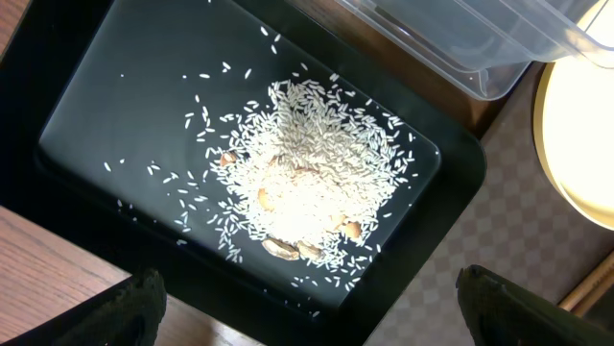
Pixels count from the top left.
The gap between the jaw tips and the black tray seen at (60,190) is about 0.207 metres.
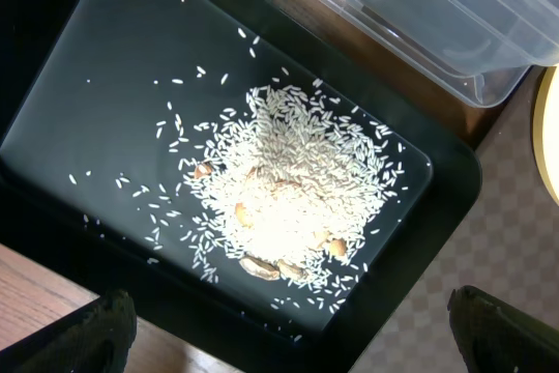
The gap between the jaw tips and the black tray seen at (8,207) is about 0.204 metres.
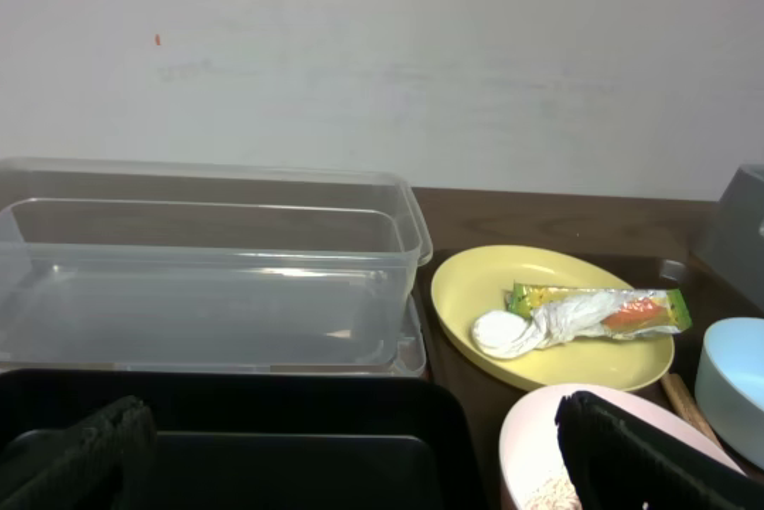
The gap between the jaw tips and the black tray seen at (279,441) is about 0.195 metres.
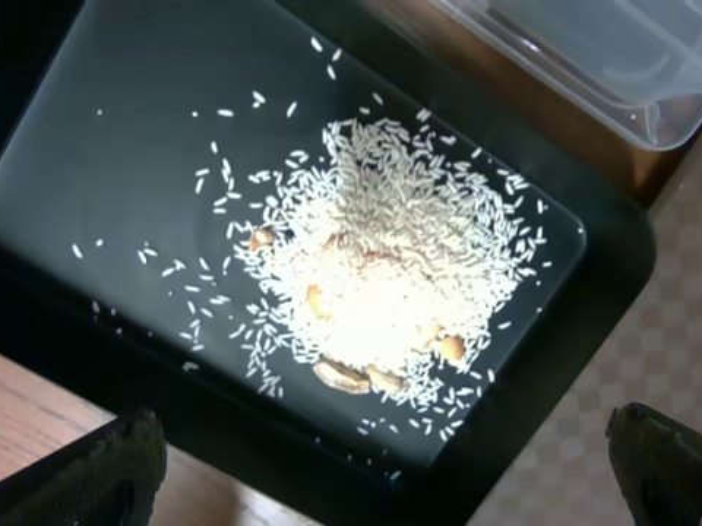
The gap between the jaw tips and the black tray seen at (18,306) is about 0.195 metres.
